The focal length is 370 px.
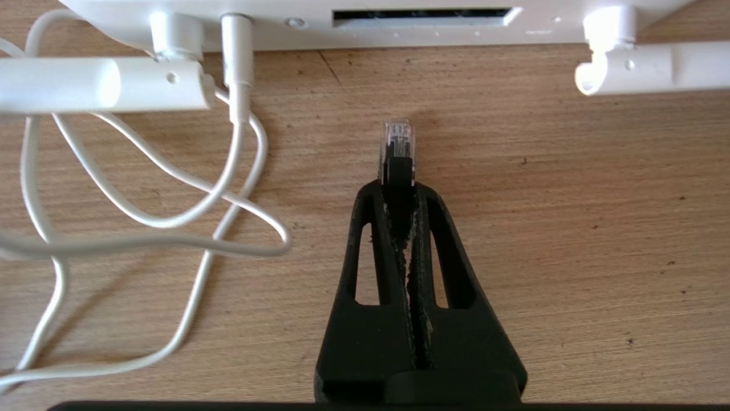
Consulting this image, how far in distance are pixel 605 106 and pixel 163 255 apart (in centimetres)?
17.0

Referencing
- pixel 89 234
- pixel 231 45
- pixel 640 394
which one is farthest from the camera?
pixel 640 394

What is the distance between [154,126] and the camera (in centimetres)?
12.5

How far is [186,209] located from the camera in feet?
0.41

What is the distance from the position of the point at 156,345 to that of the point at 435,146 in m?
0.12

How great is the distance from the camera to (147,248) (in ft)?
0.41

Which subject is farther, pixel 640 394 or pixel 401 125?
pixel 640 394

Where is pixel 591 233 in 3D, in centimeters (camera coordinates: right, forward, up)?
(8.8, 13.9, -1.0)

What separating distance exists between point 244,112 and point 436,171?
0.07m

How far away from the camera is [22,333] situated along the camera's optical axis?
123mm

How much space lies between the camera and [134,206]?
125mm

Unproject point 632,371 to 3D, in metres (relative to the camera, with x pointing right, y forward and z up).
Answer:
(0.107, 0.144, -0.065)

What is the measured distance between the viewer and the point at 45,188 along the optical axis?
123mm

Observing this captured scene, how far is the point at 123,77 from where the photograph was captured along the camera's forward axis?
0.10 meters

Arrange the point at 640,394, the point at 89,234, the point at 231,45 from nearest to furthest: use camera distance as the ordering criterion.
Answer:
1. the point at 231,45
2. the point at 89,234
3. the point at 640,394

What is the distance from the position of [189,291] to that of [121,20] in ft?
0.28

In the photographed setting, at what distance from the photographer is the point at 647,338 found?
14.3cm

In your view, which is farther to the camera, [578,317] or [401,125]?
[578,317]

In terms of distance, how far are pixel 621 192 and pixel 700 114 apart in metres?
0.04

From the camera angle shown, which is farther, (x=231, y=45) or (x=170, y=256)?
(x=170, y=256)

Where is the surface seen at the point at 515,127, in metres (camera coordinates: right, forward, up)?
(0.057, 0.136, 0.030)

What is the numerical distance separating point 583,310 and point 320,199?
0.11 metres

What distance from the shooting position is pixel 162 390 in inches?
4.98
